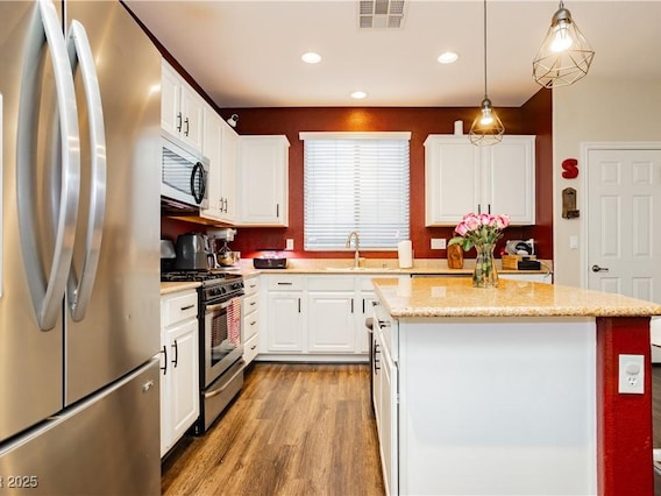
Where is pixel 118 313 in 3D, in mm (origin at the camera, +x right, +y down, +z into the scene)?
(-625, 194, 1145)

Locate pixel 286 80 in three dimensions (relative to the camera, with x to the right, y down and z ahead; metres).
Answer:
(-0.40, -1.57, 3.57)

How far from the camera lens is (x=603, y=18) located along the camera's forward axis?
100 inches

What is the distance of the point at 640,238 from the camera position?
3.52 m

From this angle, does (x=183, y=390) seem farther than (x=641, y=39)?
No

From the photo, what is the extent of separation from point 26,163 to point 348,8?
2.30 m

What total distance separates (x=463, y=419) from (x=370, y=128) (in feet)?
11.5

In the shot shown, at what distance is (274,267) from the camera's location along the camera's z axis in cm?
393

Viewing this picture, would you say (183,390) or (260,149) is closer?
(183,390)

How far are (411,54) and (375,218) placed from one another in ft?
5.80

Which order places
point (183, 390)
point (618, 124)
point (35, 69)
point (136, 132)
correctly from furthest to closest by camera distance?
point (618, 124) > point (183, 390) > point (136, 132) > point (35, 69)

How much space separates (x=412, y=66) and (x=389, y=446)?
2.95m

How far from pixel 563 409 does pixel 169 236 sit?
286 centimetres

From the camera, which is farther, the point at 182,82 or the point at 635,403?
the point at 182,82

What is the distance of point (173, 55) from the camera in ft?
10.2

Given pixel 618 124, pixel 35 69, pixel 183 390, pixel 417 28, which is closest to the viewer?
pixel 35 69

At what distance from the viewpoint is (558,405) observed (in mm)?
1355

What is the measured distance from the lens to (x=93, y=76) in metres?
0.92

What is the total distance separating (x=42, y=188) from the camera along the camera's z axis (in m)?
0.85

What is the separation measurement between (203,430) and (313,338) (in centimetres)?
154

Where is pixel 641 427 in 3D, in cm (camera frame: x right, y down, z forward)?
(107, 62, 127)

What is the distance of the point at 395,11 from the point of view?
2.47m

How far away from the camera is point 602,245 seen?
139 inches
